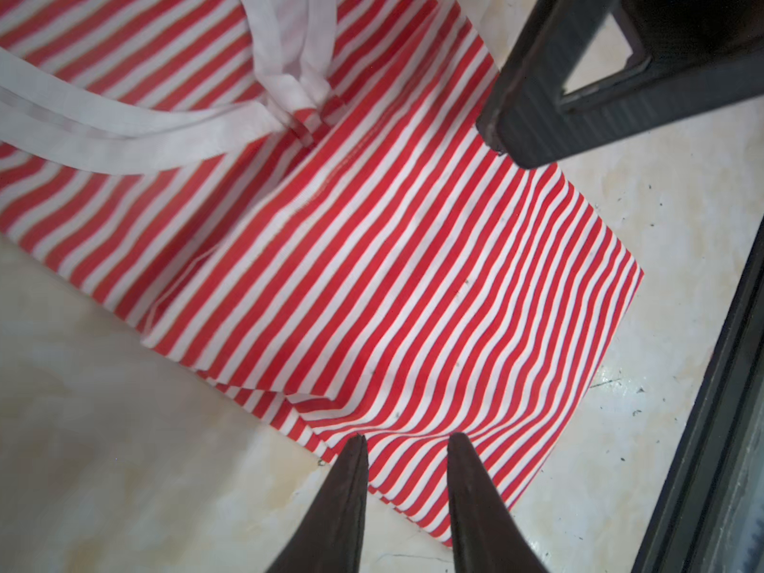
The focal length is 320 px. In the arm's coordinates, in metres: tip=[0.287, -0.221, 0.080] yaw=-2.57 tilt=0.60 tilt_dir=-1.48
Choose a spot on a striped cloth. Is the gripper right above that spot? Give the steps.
Striped cloth: at (395, 287)
Where the gripper would land: (370, 410)
Offset right in the image ≈ 0.012 m
Offset up in the image ≈ 0.050 m
Image right, in the arm's axes = (cos(yaw), sin(yaw)) = (cos(-2.57), sin(-2.57)) = (-0.841, -0.541)
Image up, in the arm's axes = (-sin(yaw), cos(yaw)) = (0.541, -0.841)
Move = offset right * image right + offset up * image up = 0.012 * (-0.841, -0.541) + 0.050 * (0.541, -0.841) = (0.017, -0.049) m
New position = tip + move = (0.287, -0.221) + (0.017, -0.049) = (0.304, -0.270) m
Distance to move = sqrt(0.017^2 + (-0.049)^2) = 0.052 m
Lined up (within 0.02 m)? 0.052 >= 0.02, so no
